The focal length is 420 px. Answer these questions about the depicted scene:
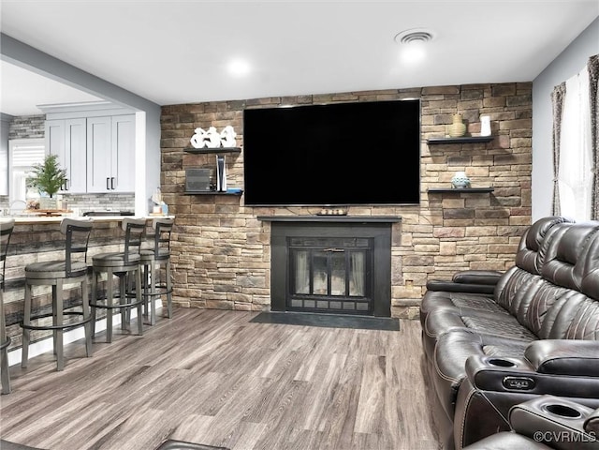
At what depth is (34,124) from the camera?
6859 millimetres

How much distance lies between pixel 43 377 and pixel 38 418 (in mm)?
705

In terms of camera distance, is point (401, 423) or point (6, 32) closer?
point (401, 423)

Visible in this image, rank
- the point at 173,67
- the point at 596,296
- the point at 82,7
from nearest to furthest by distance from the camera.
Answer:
1. the point at 596,296
2. the point at 82,7
3. the point at 173,67

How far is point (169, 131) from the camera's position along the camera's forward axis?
17.9ft

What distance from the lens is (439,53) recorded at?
3688 mm

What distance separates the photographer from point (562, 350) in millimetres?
1509

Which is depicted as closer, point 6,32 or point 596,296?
point 596,296

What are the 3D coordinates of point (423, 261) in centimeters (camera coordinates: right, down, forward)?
(140, 41, 474)

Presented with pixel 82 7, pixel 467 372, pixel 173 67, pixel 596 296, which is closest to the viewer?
pixel 467 372

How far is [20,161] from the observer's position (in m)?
6.96

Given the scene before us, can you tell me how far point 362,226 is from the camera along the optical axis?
4832mm

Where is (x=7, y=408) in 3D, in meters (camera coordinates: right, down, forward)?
(-1.76, 1.11, 2.53)

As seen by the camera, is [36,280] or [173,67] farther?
[173,67]

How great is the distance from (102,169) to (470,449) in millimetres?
5878

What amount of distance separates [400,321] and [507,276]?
155 centimetres

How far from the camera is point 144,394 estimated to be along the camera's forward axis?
8.98ft

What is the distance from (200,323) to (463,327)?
298cm

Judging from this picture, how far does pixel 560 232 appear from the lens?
2762 millimetres

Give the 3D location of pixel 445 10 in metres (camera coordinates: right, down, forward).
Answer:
(1.02, -1.48, 2.91)

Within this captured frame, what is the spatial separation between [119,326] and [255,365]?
1.89 metres

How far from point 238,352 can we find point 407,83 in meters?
3.28

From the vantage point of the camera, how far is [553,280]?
102 inches
